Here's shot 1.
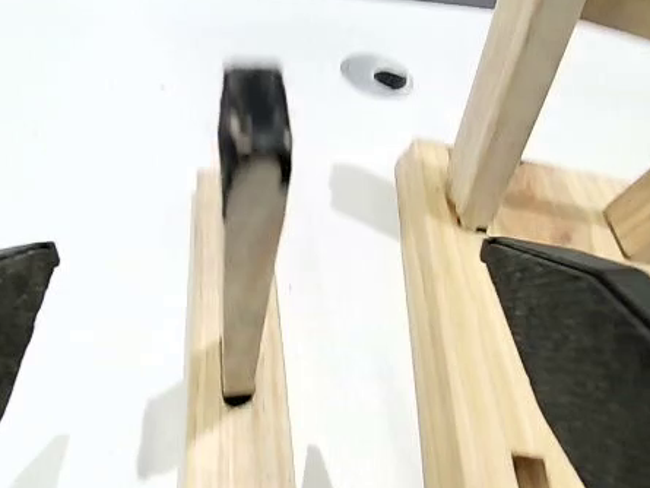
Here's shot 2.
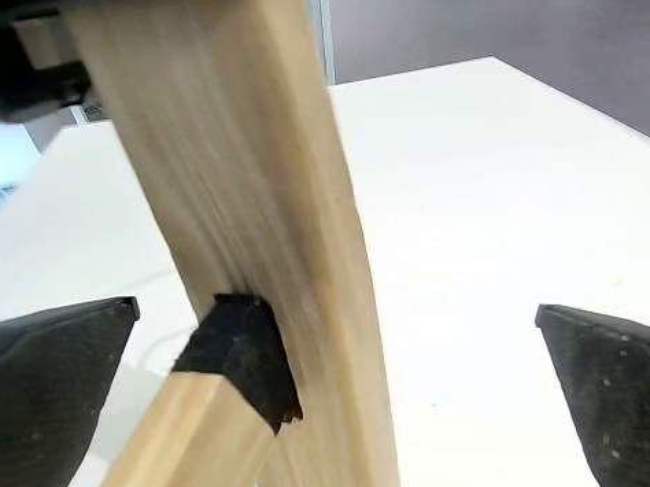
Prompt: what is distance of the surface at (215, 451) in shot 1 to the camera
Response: 0.153 meters

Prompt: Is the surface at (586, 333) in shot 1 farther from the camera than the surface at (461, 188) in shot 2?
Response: no

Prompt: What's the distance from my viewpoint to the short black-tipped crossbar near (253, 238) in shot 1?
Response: 0.079 meters

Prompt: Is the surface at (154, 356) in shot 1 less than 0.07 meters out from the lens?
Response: no

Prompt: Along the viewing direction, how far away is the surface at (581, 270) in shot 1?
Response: 0.070 meters

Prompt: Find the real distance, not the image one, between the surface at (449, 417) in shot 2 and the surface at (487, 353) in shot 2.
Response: 0.050 meters

